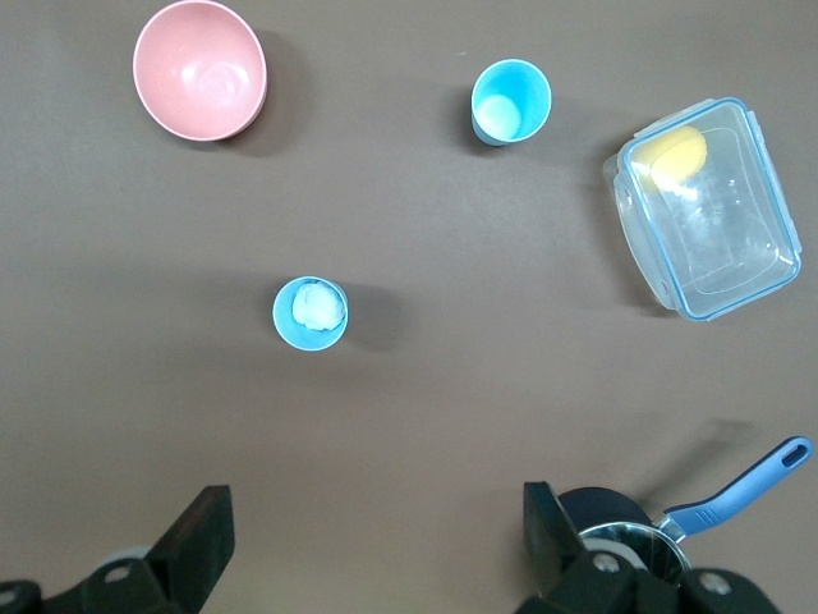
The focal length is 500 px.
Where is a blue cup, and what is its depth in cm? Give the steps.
Location: (513, 90)
Opposite edges: (511, 59), (511, 142)
Apparent size = 142 − 59 = 83 px
Real size ≈ 8.8 cm
Depth = focal length × real size ÷ apparent size = 500 × 8.8 ÷ 83 = 53.0 cm
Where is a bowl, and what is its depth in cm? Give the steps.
Location: (200, 67)
Opposite edges: (133, 70), (265, 70)
Apparent size = 265 − 133 = 132 px
Real size ≈ 12.9 cm
Depth = focal length × real size ÷ apparent size = 500 × 12.9 ÷ 132 = 48.9 cm
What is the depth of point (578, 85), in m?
0.55
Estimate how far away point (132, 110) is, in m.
0.55
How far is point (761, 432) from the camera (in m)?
0.61
